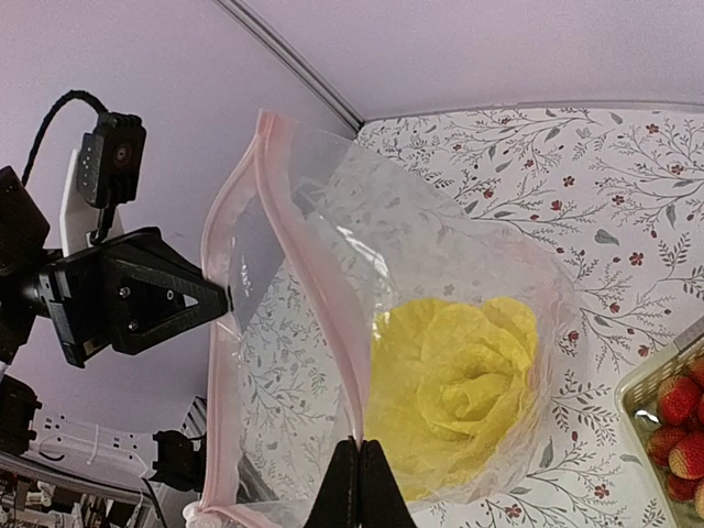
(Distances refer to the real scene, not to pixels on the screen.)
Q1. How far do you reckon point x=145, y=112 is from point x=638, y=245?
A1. About 77.3 cm apart.

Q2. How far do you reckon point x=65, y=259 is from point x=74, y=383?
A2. About 58.0 cm apart.

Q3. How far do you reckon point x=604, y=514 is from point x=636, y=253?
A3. About 26.4 cm apart.

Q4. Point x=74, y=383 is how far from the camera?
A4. The depth is 55.8 cm.

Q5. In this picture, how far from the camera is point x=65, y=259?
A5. I'd say 17.6 cm.

